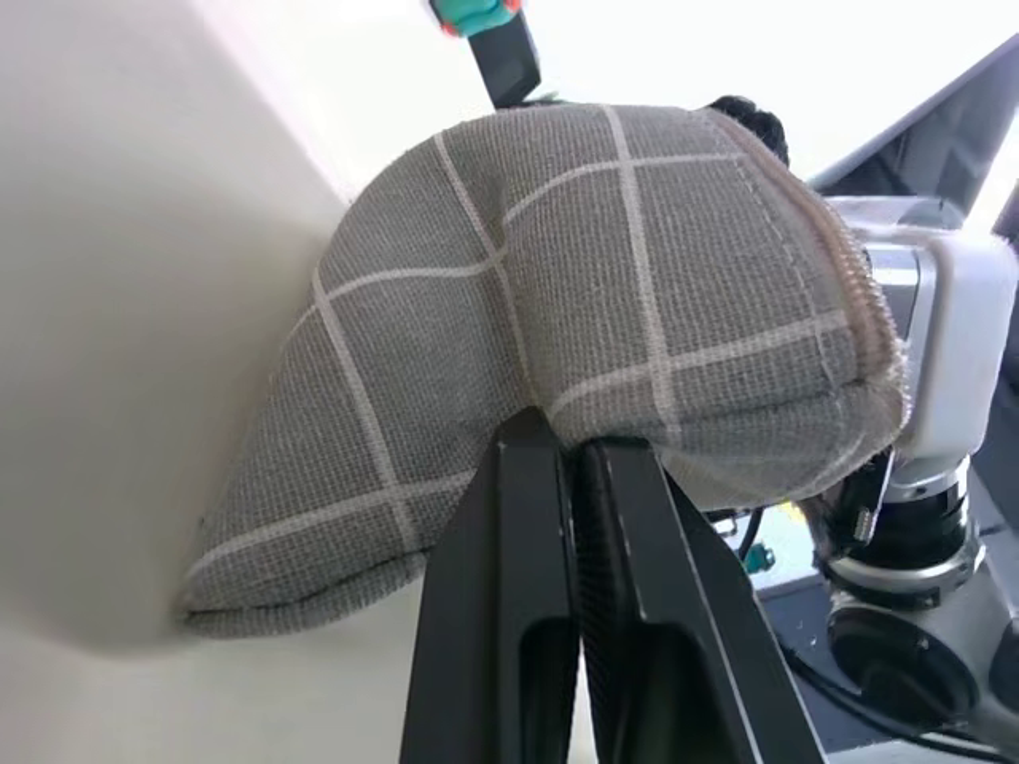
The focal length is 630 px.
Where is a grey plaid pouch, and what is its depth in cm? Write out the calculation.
Location: (621, 269)
Edges: (263, 407), (857, 250)
Size in the image = √((857 − 263)² + (407 − 250)²) = 614 px
True size ≈ 9.3 cm
Depth = focal length × true size / size in the image = 630 × 9.3 / 614 = 9.5 cm
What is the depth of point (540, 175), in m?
0.11
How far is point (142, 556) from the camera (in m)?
0.09
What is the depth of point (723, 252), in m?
0.10
